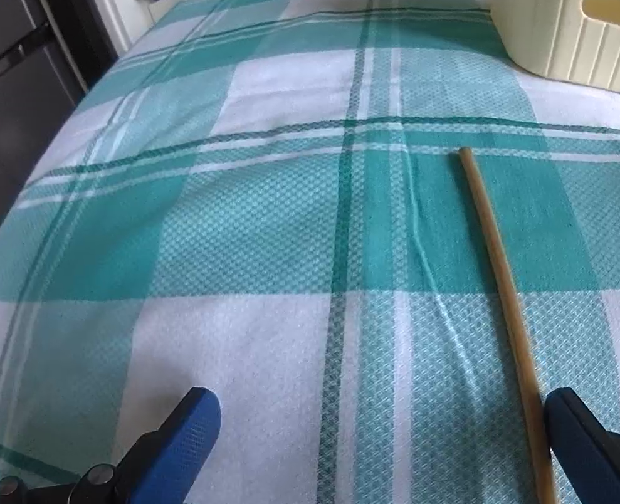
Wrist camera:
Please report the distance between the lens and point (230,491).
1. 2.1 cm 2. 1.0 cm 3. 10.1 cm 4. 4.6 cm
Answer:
3. 10.1 cm
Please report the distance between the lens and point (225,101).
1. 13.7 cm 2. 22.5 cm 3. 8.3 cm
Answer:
2. 22.5 cm
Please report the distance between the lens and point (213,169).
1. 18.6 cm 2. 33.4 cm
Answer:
1. 18.6 cm
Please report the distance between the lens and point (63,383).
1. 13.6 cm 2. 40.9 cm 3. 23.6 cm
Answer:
1. 13.6 cm
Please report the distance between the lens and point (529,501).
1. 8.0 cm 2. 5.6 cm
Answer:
1. 8.0 cm
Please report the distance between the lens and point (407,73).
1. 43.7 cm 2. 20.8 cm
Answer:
2. 20.8 cm
